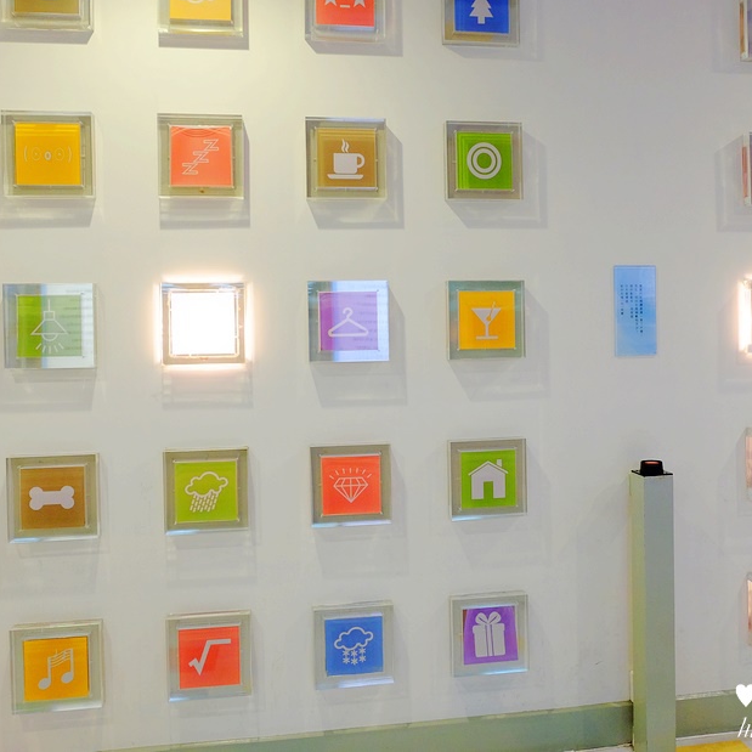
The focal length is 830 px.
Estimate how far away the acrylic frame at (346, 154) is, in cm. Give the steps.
Endpoints: (306, 158), (386, 158)
True size ≈ 24.3 cm
Size in pixels = 386 − 306 = 80 px
Distance = focal length × true size ÷ size in pixels = 830 × 24.3 ÷ 80 = 252.1 cm
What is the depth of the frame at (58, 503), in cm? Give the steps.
Endpoints: (7, 497), (98, 497)
True size ≈ 26.2 cm
Size in pixels = 98 − 7 = 91 px
Distance = focal length × true size ÷ size in pixels = 830 × 26.2 ÷ 91 = 239.0 cm
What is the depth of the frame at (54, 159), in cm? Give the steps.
Endpoints: (3, 154), (95, 154)
True size ≈ 26.5 cm
Size in pixels = 95 − 3 = 92 px
Distance = focal length × true size ÷ size in pixels = 830 × 26.5 ÷ 92 = 239.1 cm
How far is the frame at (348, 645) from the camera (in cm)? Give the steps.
Endpoints: (352, 604), (352, 686)
True size ≈ 24.6 cm
Size in pixels = 686 − 604 = 82 px
Distance = focal length × true size ÷ size in pixels = 830 × 24.6 ÷ 82 = 249.0 cm
